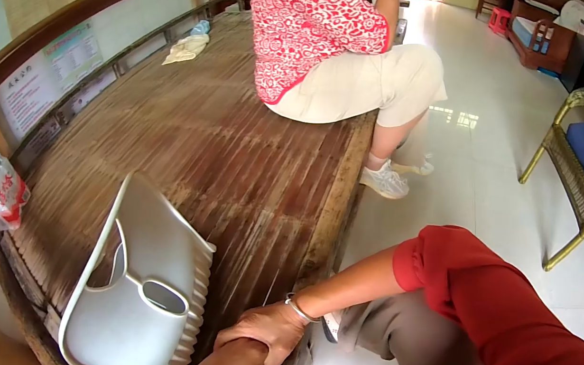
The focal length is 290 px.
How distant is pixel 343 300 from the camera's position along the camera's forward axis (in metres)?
0.345

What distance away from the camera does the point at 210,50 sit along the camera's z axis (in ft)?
4.192

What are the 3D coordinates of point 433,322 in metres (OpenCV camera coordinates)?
(0.150, 0.163, 0.272)

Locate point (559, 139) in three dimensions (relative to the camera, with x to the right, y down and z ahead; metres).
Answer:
(1.169, -0.173, 0.871)

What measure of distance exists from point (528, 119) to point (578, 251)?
4.161 ft

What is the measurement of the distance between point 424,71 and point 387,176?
400 millimetres

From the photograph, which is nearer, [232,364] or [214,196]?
[232,364]

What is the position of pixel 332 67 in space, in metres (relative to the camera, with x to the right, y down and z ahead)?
(0.090, -0.270, 0.646)

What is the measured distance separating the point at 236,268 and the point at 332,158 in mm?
347

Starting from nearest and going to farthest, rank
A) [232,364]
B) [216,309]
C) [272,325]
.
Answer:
1. [232,364]
2. [272,325]
3. [216,309]

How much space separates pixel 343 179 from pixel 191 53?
3.457ft

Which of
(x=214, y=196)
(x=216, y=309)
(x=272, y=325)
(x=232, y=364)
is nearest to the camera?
(x=232, y=364)

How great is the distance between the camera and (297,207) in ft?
2.004

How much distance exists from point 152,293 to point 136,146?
0.562 metres

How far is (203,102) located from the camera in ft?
3.117

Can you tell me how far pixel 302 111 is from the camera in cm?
73.7

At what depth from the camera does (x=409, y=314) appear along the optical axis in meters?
0.299

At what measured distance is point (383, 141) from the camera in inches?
30.70

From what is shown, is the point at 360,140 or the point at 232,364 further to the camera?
the point at 360,140

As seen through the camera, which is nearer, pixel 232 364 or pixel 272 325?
pixel 232 364

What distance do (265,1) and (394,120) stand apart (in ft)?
1.436

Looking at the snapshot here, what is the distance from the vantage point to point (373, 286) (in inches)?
13.24

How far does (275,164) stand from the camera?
70.7 cm
